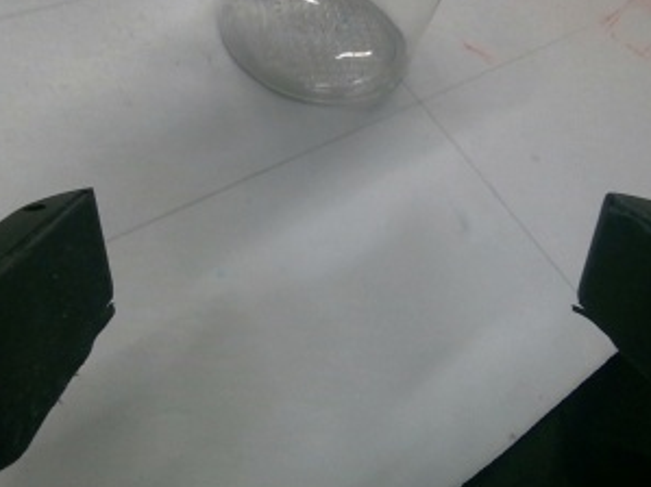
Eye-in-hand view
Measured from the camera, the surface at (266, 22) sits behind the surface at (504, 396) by 44 mm.
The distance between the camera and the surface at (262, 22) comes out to 178 mm.
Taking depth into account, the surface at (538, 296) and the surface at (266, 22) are 138 mm apart.
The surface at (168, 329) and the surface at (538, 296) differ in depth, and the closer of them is the surface at (168, 329).
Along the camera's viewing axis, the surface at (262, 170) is 151 mm out.
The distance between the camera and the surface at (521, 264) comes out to 155 mm.
